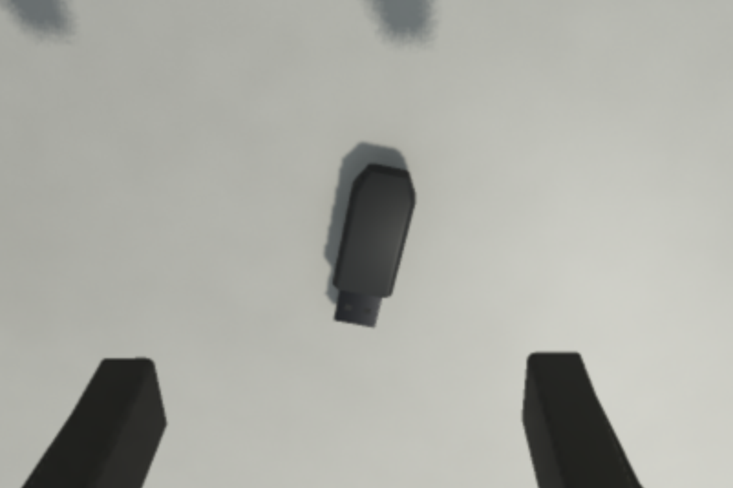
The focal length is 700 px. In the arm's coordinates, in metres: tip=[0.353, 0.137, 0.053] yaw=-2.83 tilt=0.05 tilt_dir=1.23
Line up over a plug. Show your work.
Plug: at (371, 242)
Spot straight below the gripper: (362, 230)
Error right in the image ≈ 0.002 m
Error up in the image ≈ -0.004 m
Image right, in the arm's axes = (cos(yaw), sin(yaw)) = (cos(-2.83), sin(-2.83)) = (-0.952, -0.307)
Image up, in the arm's axes = (-sin(yaw), cos(yaw)) = (0.307, -0.952)
Move = error right × image right + error up × image up = 0.002 × (-0.952, -0.307) + (-0.004) × (0.307, -0.952) = (-0.003, 0.003) m
Goal = tip + move = (0.353, 0.137) + (-0.003, 0.003) = (0.350, 0.140) m
Length of the move = √((-0.003)² + 0.003²) = 0.004 m
Lined up already (within 0.02 m)? 0.004 < 0.02, so yes
